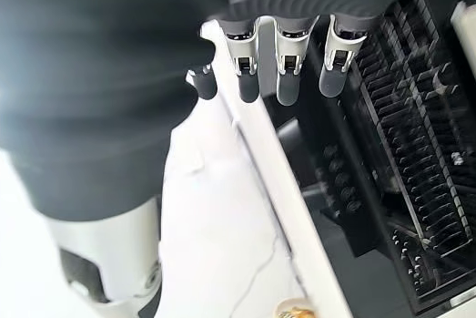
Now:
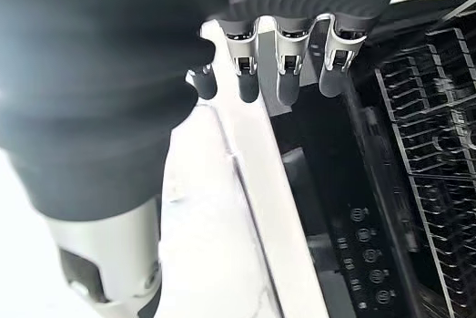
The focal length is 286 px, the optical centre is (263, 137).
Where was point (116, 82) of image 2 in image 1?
on the gripper
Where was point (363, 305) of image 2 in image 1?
[339, 212]
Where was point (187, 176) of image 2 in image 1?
[198, 148]
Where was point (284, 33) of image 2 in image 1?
on the gripper
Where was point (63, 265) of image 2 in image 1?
on the gripper
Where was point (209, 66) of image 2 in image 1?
on the gripper
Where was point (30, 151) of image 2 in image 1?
on the gripper
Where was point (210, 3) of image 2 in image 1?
on the gripper
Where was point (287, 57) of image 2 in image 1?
on the gripper
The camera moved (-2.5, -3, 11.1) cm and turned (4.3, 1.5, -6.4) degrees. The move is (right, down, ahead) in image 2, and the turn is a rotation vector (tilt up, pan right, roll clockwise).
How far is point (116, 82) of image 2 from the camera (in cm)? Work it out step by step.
In image 1: it moves with the camera, so can't triangulate
Depth by eye ≈ 4.9 cm
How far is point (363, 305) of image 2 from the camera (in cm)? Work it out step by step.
In image 1: (339, 212)
Lens distortion: small
With the camera's turn undone = (339, 212) rotated by (-4.3, -1.5, 6.4) degrees = (323, 243)
Parallax in y = 243 - 305 = -62 px
Pixels from centre = 243 - 137 = 106 px
Depth = (focal length · move down - pixels from centre · move ahead) / parallax = (286 · (-3) - 106 · 11.1) / (-62) = (-858 - 1176.6) / (-62) = -2034.6 / (-62) = 32.8 cm
